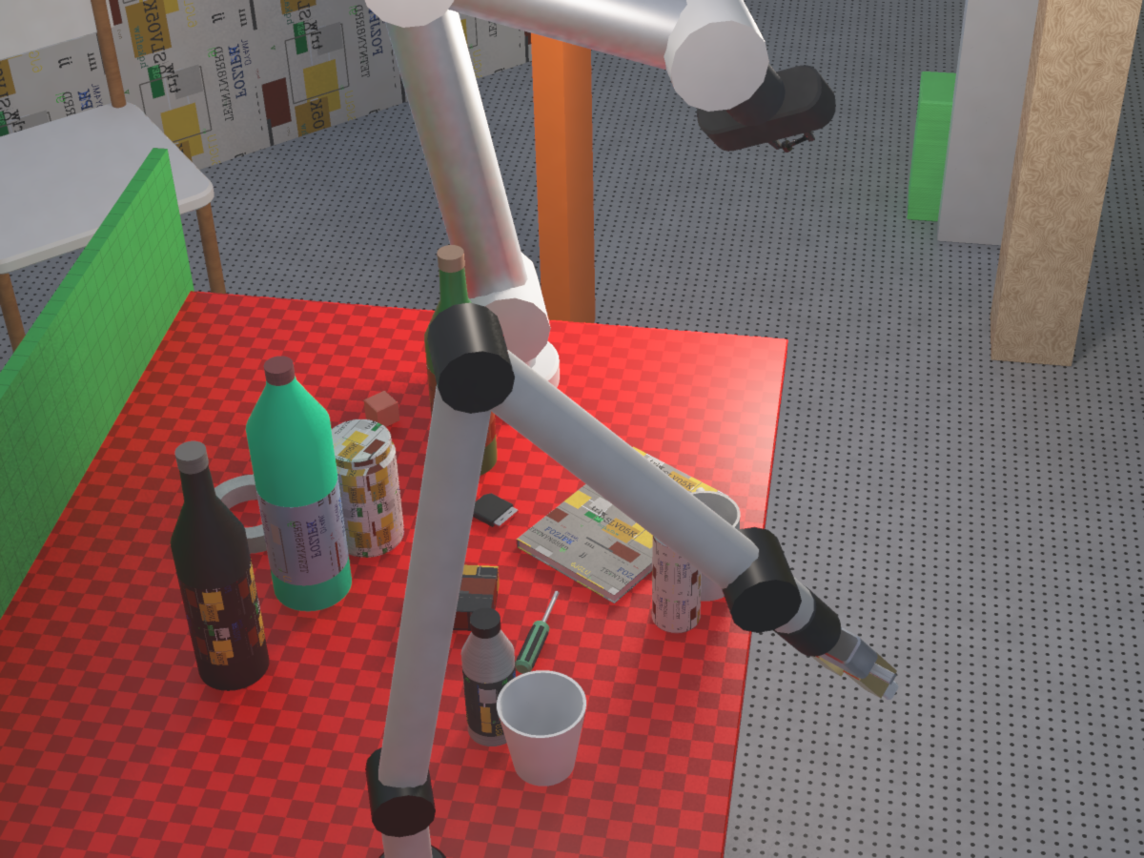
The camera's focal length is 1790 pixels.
The plug near (494, 510) and the can near (674, 590): distance? Roughly is fine. Tell me briefly.
1 ft
How far off is point (161, 119) from point (485, 507)? Roughly is fine. Answer in a sentence.
I get 7 ft.
How far away from the viewer does point (781, 124) sit? Roughly is fine. Answer in a sentence.
That's 7 ft.
